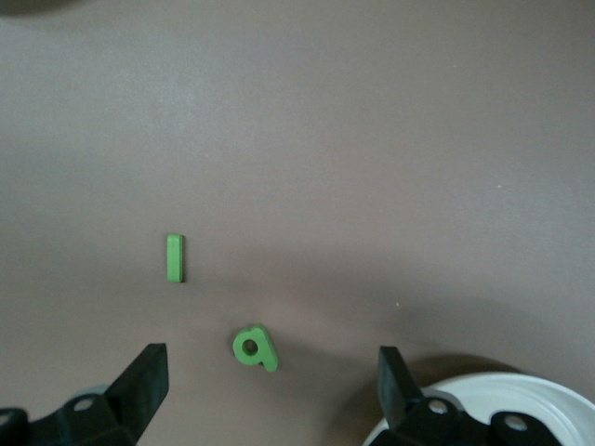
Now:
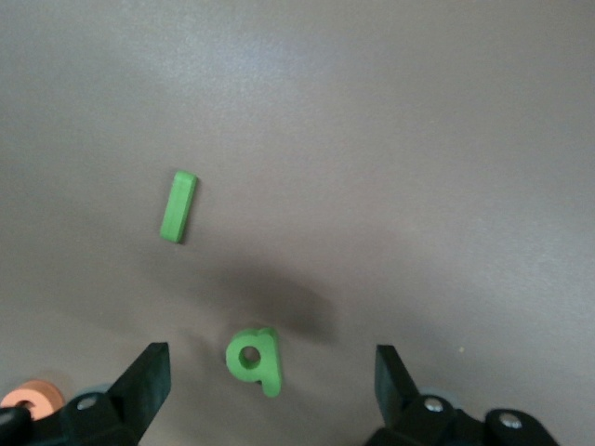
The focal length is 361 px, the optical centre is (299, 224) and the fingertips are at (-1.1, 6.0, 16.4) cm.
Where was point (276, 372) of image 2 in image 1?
[271, 354]
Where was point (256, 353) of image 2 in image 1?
[254, 343]
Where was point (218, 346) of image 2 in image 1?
[224, 344]
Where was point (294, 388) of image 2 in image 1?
[287, 362]
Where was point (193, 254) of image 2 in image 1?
[194, 287]
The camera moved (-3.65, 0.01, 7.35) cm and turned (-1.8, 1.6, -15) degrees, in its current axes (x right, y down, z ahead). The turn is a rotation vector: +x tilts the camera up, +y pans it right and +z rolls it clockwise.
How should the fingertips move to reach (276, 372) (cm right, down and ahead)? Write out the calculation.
Same point in image 1: (271, 354)
Lens distortion: small
With the camera's turn undone = (271, 354) rotated by (1.8, -1.6, 15) degrees = (230, 329)
Shift in x = 230 − 276 = -46 px
Pixels from centre = 230 − 299 = -69 px
Depth = (focal length × move right − pixels from centre × move ahead) ÷ shift = (361 × (-3.65) − (-69) × 7.35) ÷ (-46) = (-1317.65 − (-507.15)) ÷ (-46) = -810.5 ÷ (-46) = 17.6 cm
Right of the camera = (x − centre x) × depth ÷ focal length = (276 − 299) × 17.6 ÷ 361 = -1.1 cm
Down from the camera = (y − centre y) × depth ÷ focal length = (372 − 224) × 17.6 ÷ 361 = 7.2 cm
From the fingertips = (right, down, depth) − fingertips = (-1.1, 7.2, 17.6) − (-1.1, 6.0, 16.4) = (0.0, 1.2, 1.2) cm
Between the fingers? maybe
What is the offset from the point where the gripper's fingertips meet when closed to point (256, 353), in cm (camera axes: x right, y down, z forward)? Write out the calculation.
Same point in image 1: (254, 343)
Lens distortion: small
With the camera's turn undone = (254, 343) rotated by (1.8, -1.6, 15) degrees = (217, 314)
Shift in x = 217 − 256 = -39 px
Pixels from centre = 217 − 299 = -82 px
Depth = (focal length × move right − pixels from centre × move ahead) ÷ shift = (361 × (-3.65) − (-82) × 7.35) ÷ (-39) = (-1317.65 − (-602.7)) ÷ (-39) = -714.95 ÷ (-39) = 18.3 cm
Right of the camera = (x − centre x) × depth ÷ focal length = (256 − 299) × 18.3 ÷ 361 = -2.2 cm
Down from the camera = (y − centre y) × depth ÷ focal length = (353 − 224) × 18.3 ÷ 361 = 6.5 cm
From the fingertips = (right, down, depth) − fingertips = (-2.2, 6.5, 18.3) − (-1.1, 6.0, 16.4) = (-1.1, 0.5, 1.9) cm
Between the fingers? no
